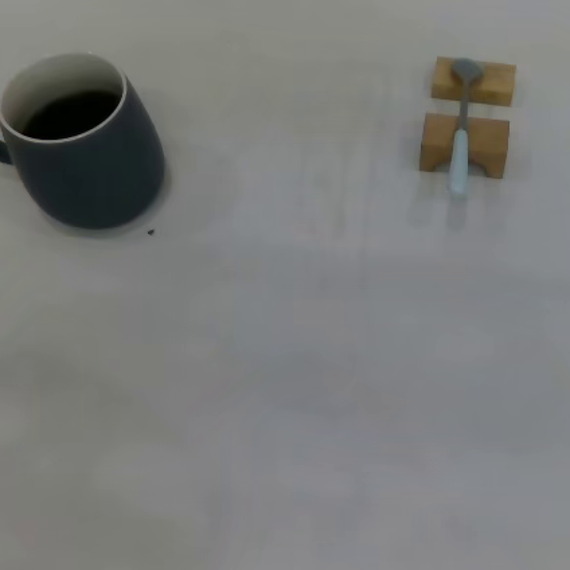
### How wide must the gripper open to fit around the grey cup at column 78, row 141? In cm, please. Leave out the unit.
8.8

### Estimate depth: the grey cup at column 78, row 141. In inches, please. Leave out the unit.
19.2

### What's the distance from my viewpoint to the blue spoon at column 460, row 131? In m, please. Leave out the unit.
0.563

